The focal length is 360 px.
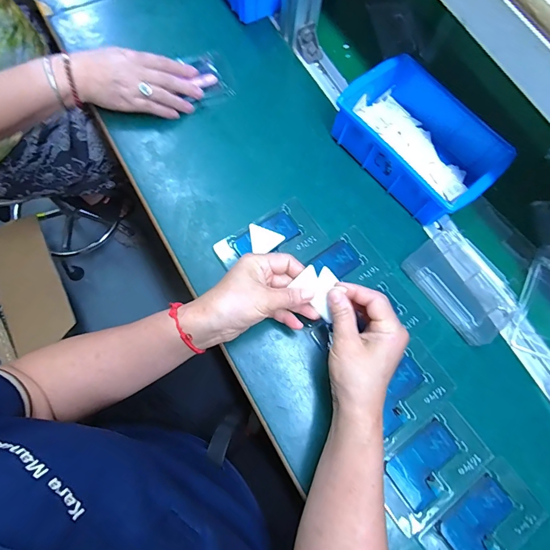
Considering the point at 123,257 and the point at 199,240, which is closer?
the point at 199,240

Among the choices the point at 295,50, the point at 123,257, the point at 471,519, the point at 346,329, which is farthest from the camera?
the point at 123,257

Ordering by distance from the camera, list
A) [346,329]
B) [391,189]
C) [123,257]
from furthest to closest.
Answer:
[123,257]
[391,189]
[346,329]

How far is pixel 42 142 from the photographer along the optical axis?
0.628m

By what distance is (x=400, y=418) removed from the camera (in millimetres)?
395

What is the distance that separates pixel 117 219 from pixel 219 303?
874 millimetres

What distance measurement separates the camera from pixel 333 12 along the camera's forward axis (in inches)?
26.31

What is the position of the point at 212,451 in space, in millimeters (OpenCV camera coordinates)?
(-78, 223, 450)

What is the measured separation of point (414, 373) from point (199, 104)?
17.58 inches

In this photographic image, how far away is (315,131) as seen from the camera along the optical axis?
510 mm

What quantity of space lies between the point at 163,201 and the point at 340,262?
0.235 m

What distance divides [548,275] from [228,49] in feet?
1.823

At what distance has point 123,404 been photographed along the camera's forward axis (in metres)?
0.467

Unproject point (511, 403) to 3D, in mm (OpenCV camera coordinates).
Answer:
(274, 148, 413)

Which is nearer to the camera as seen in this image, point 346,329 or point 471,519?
point 346,329

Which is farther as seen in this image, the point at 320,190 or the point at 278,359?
the point at 320,190

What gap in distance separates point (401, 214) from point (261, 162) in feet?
0.654

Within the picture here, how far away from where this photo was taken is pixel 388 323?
325mm

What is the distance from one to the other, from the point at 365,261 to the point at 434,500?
0.269 metres

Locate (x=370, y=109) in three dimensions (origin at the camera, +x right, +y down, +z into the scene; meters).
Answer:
(0.132, -0.230, 0.497)

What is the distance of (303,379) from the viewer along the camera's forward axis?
406 mm

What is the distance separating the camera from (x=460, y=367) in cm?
41.8

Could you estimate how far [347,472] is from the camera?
0.314 meters
